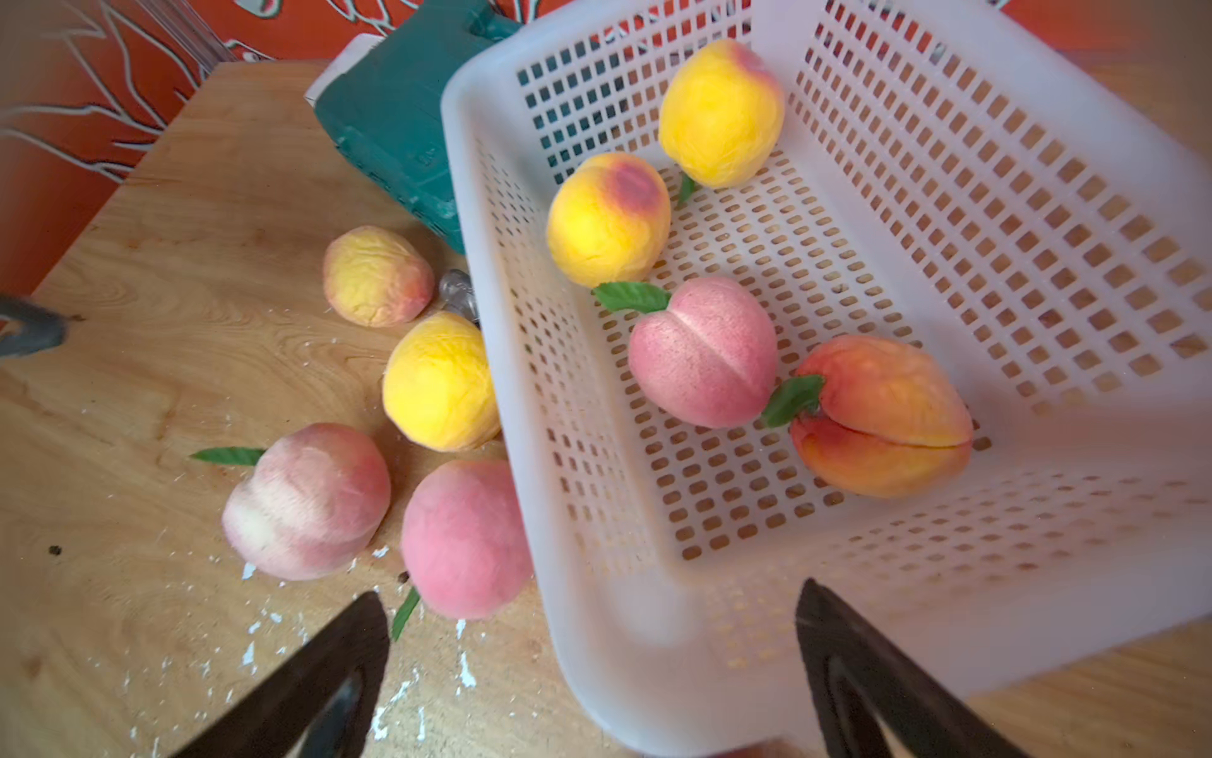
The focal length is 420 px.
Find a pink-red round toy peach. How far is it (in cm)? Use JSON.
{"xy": [305, 511], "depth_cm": 23.0}
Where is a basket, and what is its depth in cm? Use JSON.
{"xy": [969, 211], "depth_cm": 21.9}
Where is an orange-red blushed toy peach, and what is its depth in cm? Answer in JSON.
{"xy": [881, 424], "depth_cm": 18.3}
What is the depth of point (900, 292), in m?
0.260
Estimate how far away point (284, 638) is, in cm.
26.5
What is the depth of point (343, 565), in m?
0.262
